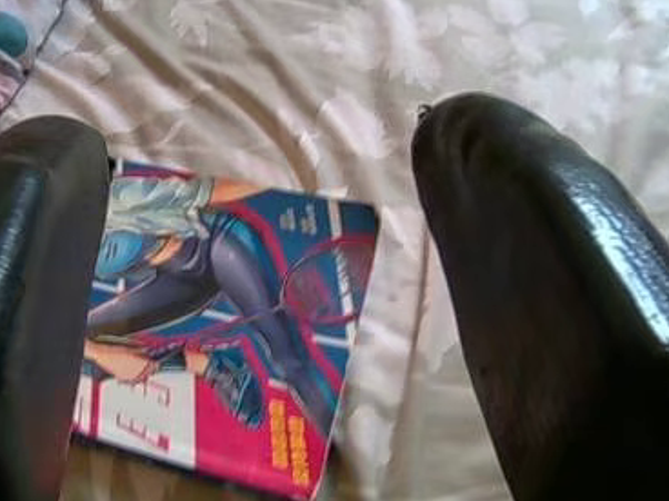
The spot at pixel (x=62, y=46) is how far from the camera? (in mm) Estimated at 444 mm.
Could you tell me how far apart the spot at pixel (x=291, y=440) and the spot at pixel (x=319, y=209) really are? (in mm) About 121 mm apart.
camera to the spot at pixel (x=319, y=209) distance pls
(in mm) It's 376 mm away.
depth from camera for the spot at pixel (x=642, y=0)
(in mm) Its depth is about 523 mm.
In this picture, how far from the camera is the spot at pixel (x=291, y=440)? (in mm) Depth: 314 mm.
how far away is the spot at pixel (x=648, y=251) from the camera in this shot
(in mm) Somewhere near 66 mm.
